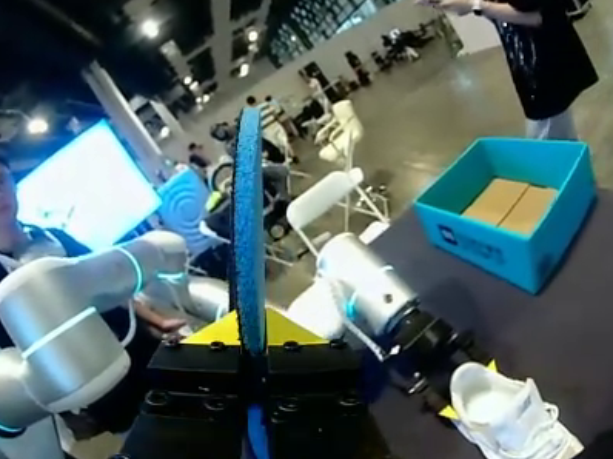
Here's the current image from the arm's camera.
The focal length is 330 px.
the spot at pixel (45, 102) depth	4.593 meters.
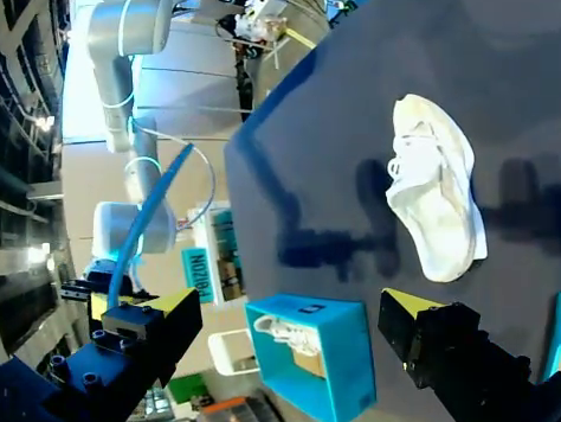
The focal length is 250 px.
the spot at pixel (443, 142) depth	0.286 meters.
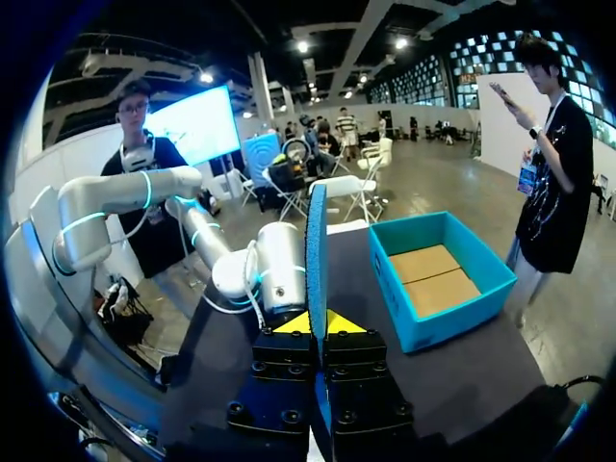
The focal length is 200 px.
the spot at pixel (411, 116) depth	5.871 meters.
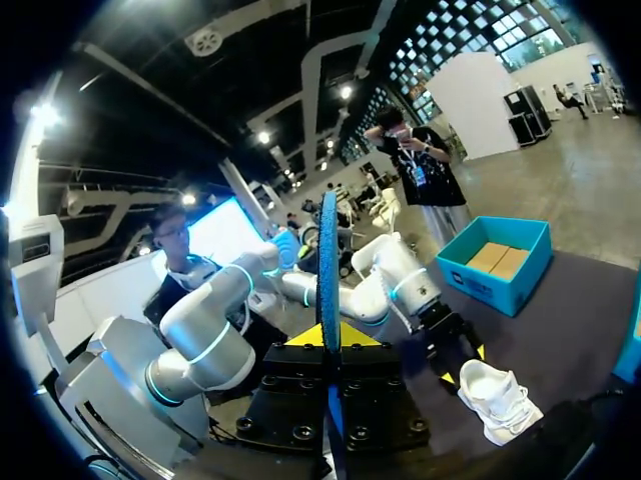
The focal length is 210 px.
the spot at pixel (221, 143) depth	5.034 meters.
